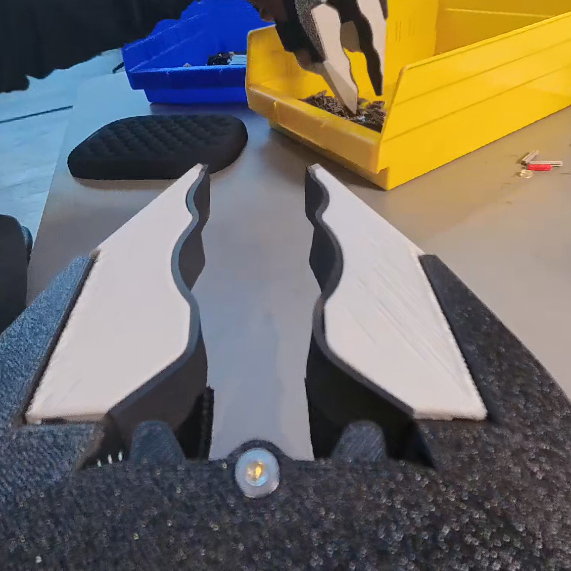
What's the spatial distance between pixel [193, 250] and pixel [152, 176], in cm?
30.5
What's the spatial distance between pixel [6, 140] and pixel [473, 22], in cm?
275.6
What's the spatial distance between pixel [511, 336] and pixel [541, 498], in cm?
2.8
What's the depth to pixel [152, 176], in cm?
37.1
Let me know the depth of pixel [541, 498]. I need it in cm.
6.1
